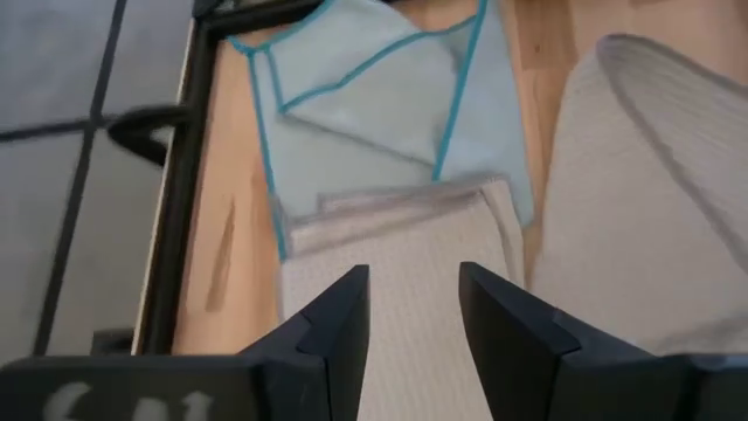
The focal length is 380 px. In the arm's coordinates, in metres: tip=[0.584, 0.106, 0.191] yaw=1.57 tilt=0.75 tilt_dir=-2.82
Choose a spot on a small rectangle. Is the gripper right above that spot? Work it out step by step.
Small rectangle: pixel (397, 269)
Spot straight below the gripper: (463, 325)
Gap right in the picture ≈ -0.048 m
Gap up in the picture ≈ 0.044 m
Picture right, in the arm's axes = (cos(yaw), sin(yaw)) = (cos(1.57), sin(1.57)) = (0.001, 1.000)
Picture up, in the arm's axes = (-sin(yaw), cos(yaw)) = (-1.000, 0.001)
Move = gap right × picture right + gap up × picture up = -0.048 × (0.001, 1.000) + 0.044 × (-1.000, 0.001) = (-0.044, -0.048) m
Goal = tip + move = (0.584, 0.106) + (-0.044, -0.048) = (0.540, 0.058) m
Distance to move = √((-0.044)² + (-0.048)²) = 0.065 m
Lined up (within 0.02 m)? 0.065 ≥ 0.02, so no
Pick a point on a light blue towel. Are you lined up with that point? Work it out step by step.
Light blue towel: pixel (374, 105)
Spot straight below the gripper: (463, 325)
Gap right in the picture ≈ -0.063 m
Gap up in the picture ≈ 0.191 m
Picture right, in the arm's axes = (cos(yaw), sin(yaw)) = (cos(1.57), sin(1.57)) = (0.001, 1.000)
Picture up, in the arm's axes = (-sin(yaw), cos(yaw)) = (-1.000, 0.001)
Move = gap right × picture right + gap up × picture up = -0.063 × (0.001, 1.000) + 0.191 × (-1.000, 0.001) = (-0.191, -0.063) m
Goal = tip + move = (0.584, 0.106) + (-0.191, -0.063) = (0.393, 0.043) m
Distance to move = √((-0.191)² + (-0.063)²) = 0.201 m
Lined up (within 0.02 m)? 0.201 ≥ 0.02, so no
